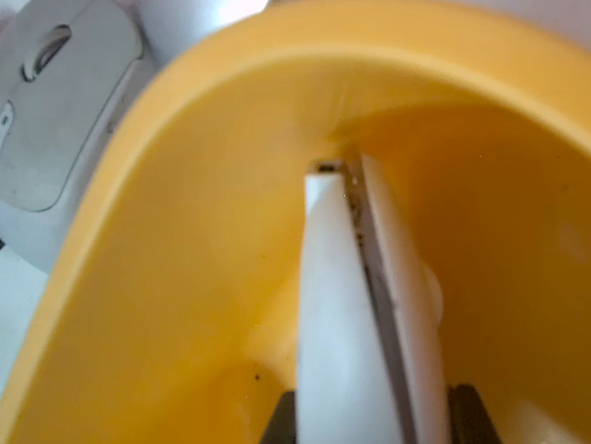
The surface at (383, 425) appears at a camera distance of 64mm.
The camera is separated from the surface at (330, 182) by 73mm.
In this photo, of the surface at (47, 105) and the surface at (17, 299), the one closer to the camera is the surface at (47, 105).
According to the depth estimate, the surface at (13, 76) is 164mm from the camera.
